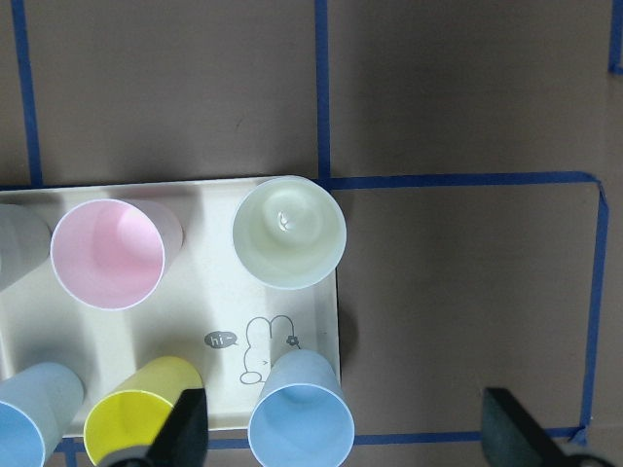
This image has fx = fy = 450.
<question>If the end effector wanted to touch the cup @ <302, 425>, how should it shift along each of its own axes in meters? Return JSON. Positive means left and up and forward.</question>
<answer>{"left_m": 0.023, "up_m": -0.124, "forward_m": 0.204}</answer>
